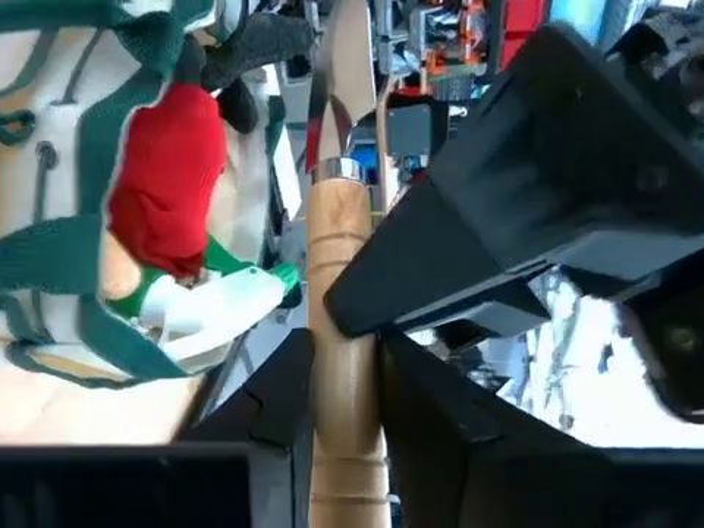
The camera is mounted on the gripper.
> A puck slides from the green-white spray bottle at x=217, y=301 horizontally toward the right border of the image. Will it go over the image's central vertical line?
Yes
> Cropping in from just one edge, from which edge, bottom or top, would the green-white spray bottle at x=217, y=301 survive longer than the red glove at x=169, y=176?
Top
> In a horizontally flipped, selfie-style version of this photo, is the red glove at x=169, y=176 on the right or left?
Right
